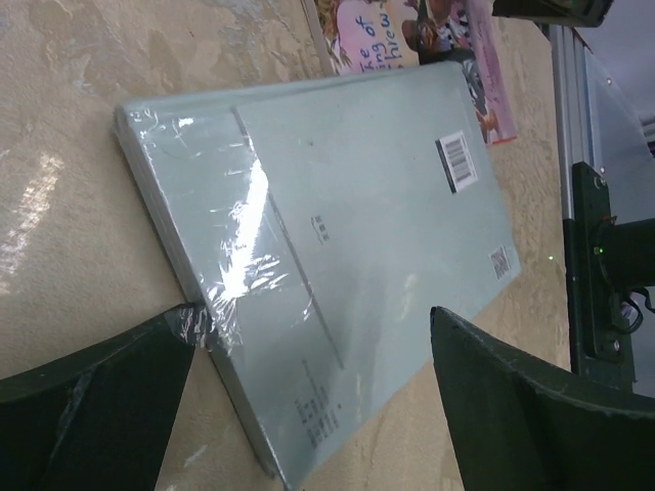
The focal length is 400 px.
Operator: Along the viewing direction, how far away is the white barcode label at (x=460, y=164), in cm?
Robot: approx. 23.8 cm
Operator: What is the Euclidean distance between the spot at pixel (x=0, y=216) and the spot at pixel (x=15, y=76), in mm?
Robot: approx. 48 mm
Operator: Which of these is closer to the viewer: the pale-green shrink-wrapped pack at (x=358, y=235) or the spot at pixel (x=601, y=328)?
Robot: the pale-green shrink-wrapped pack at (x=358, y=235)
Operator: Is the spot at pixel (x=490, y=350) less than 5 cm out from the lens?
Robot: no
